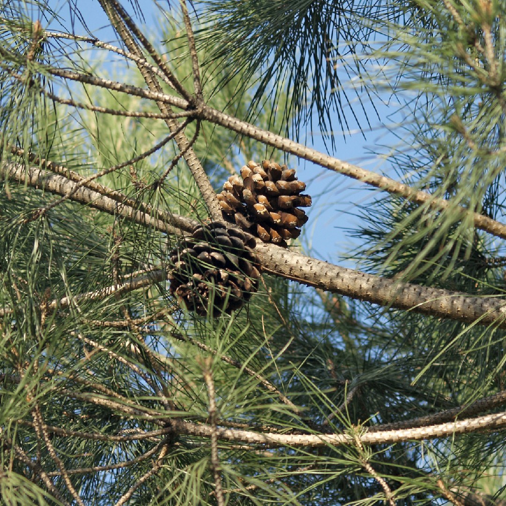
1. If you measured straight from the pine cone at (266, 201) to the small twig at (113, 168) with a ruler, what would you get? (Unit: centimetres) A rough figure will do.
26 centimetres
2. Answer this for the image: the pine cone at (266, 201) closer to the camera than the small twig at (113, 168)? True or false?
False
3. By how much does the camera's distance to point (416, 385) exceed its distance to the dark pine cone at (214, 269)? (Unit: centimetres) A rough figure will do.
35 centimetres
4. Would you say point (241, 183) sits under 200 centimetres away from the camera? True or false?
True
5. What's the as-the-crow-flies distance from the dark pine cone at (214, 269) to point (241, 183)? (Unit: centimetres) A rough figure will do.
20 centimetres
